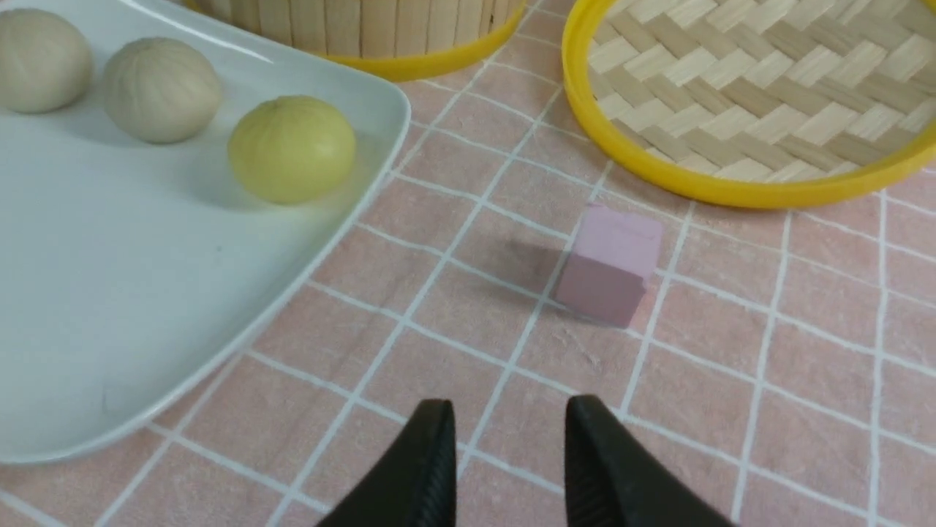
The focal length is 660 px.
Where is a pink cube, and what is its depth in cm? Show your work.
Position in the image: (612, 260)
Opposite edges: (591, 317), (629, 214)
Size in pixels = sqrt((629 - 591)^2 + (317 - 214)^2) = 110 px
True size: about 4.7 cm
Depth = focal length * true size / size in pixels = 660 * 4.7 / 110 = 28.2 cm
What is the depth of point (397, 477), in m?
0.087
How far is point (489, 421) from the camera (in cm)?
25.1
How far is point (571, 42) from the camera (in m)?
0.404
